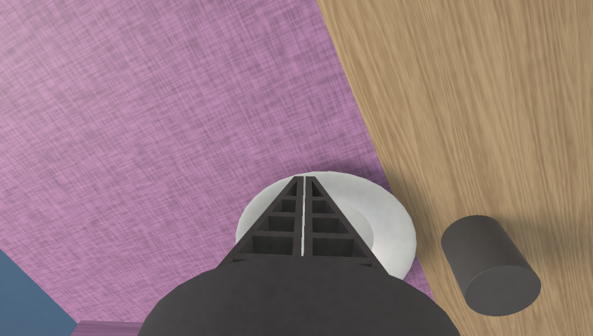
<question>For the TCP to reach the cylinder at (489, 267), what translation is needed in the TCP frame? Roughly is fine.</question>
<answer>14cm right, 11cm down and 6cm forward.</answer>
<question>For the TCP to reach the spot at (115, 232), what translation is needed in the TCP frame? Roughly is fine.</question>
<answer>19cm left, 14cm down and 14cm forward.</answer>
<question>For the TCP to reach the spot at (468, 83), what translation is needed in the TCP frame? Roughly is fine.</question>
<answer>12cm right, 1cm up and 13cm forward.</answer>
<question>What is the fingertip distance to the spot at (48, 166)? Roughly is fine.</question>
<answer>Approximately 28cm.</answer>
